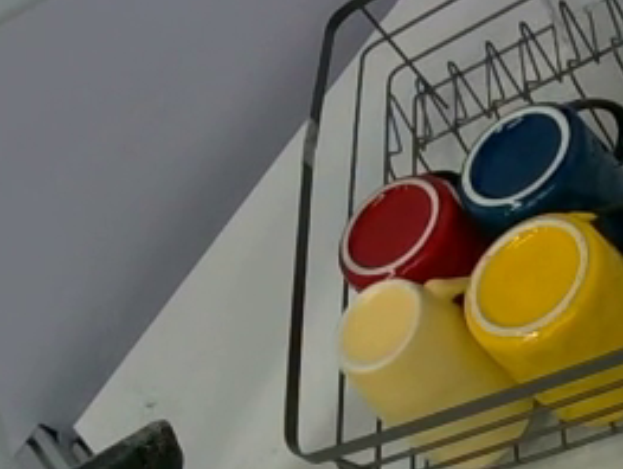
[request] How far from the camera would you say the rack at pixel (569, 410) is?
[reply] ~18.5 inches.
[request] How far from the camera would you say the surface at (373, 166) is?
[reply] ~31.4 inches.
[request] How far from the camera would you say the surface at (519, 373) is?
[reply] ~17.8 inches.
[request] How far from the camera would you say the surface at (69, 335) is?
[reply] ~36.1 inches.
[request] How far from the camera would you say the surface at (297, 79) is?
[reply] ~38.3 inches.
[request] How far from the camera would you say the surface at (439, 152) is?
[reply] ~28.8 inches.
